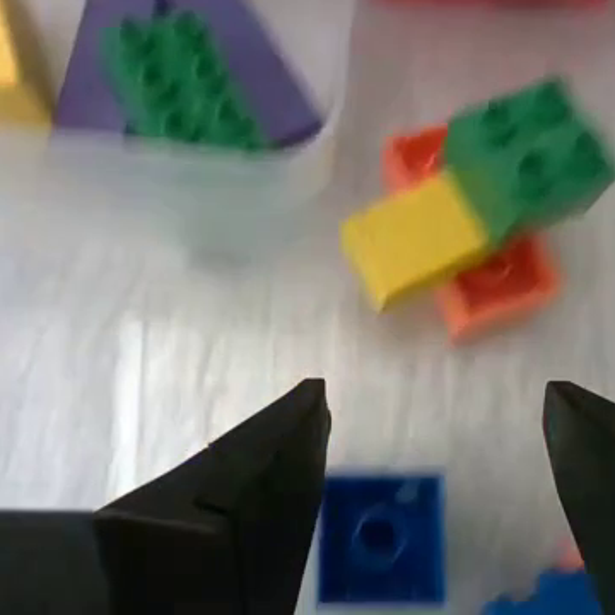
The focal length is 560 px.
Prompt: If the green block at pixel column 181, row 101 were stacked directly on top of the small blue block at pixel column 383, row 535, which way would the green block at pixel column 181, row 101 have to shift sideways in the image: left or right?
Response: right

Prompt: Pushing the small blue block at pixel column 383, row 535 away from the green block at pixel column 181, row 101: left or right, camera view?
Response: right

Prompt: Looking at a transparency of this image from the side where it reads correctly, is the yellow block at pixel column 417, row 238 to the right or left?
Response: right

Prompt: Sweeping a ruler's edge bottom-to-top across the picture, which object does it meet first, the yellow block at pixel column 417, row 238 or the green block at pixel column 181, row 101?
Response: the yellow block

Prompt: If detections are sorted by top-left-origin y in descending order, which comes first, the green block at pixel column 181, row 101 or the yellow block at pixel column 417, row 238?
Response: the yellow block

